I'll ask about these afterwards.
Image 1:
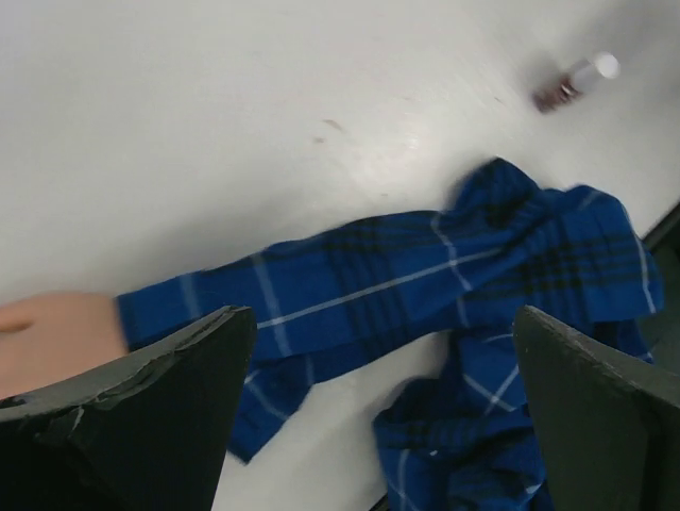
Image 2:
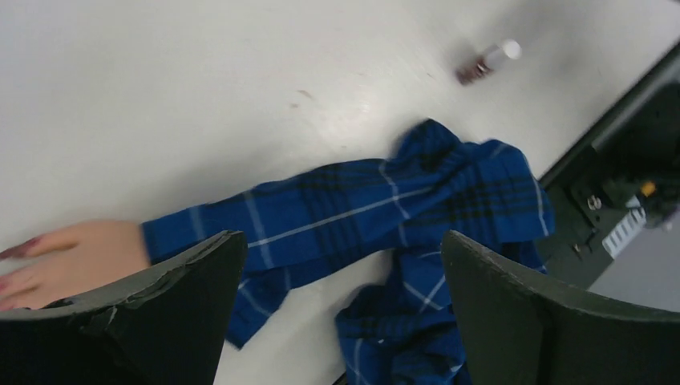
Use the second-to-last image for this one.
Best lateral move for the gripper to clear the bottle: left.
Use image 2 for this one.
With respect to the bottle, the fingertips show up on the left side of the frame.
